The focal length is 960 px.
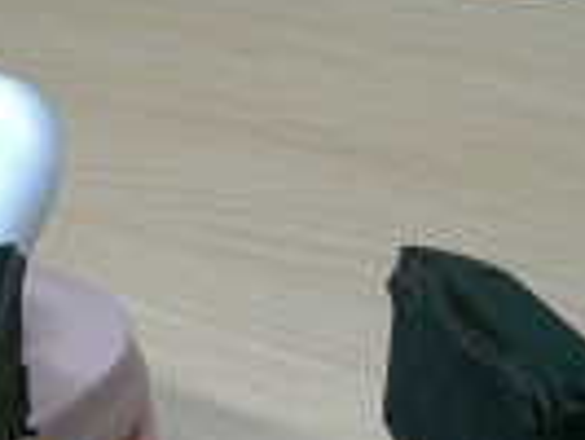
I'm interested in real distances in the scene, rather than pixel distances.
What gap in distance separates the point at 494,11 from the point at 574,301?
0.234 metres

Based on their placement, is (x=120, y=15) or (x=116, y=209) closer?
(x=116, y=209)

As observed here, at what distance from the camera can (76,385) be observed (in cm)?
18.8

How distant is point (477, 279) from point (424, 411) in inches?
0.55

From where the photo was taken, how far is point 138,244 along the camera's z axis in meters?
0.446

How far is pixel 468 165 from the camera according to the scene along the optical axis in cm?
47.1

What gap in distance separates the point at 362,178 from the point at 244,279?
0.279 ft

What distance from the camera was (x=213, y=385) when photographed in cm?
37.8

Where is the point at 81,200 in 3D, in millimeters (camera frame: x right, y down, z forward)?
(-107, -10, 474)

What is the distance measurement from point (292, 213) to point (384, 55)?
0.462 feet

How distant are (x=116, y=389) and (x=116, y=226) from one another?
0.877 feet

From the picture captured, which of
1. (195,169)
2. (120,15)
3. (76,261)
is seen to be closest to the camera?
(76,261)

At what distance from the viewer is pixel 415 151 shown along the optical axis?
482 mm

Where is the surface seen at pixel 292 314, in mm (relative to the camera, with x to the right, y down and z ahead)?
(-1, 40, 405)

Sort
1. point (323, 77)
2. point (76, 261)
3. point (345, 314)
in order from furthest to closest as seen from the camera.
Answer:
point (323, 77), point (76, 261), point (345, 314)

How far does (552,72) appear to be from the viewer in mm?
525

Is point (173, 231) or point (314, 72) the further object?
point (314, 72)

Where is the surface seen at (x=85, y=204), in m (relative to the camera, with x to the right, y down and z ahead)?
(-0.104, -0.008, 0.470)

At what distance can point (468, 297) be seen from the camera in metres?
0.094

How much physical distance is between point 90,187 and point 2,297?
40.4 cm

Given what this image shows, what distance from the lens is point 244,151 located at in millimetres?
493

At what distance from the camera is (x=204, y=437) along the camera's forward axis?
0.358 m

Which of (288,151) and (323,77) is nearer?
(288,151)
